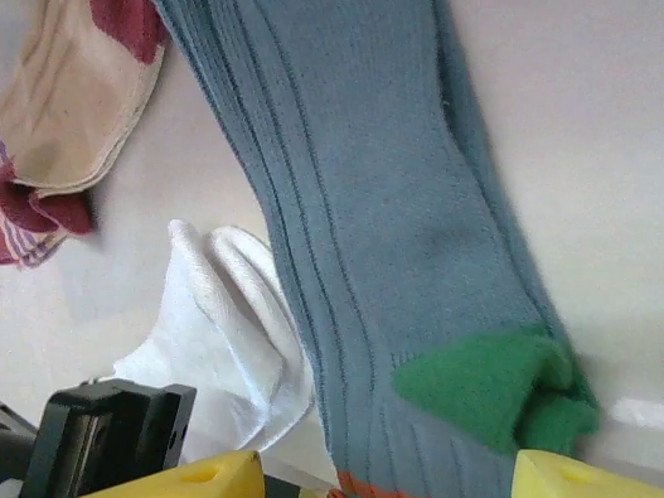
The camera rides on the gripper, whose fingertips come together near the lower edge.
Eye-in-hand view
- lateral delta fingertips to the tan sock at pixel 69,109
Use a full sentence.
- With respect to the gripper tips, the lateral displacement of the tan sock at pixel 69,109 is 150 mm to the left.
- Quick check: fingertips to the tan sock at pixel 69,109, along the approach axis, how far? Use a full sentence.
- Along the gripper's pointing direction, the tan sock at pixel 69,109 lies ahead of the fingertips by 177 mm.
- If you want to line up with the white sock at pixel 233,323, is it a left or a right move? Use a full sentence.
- In the photo, the white sock at pixel 233,323 is found to the left of the gripper.
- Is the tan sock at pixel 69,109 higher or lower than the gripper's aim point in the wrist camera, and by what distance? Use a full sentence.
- The TCP, moving up or down in the tool frame to center on the tan sock at pixel 69,109, needs to go 48 mm up.
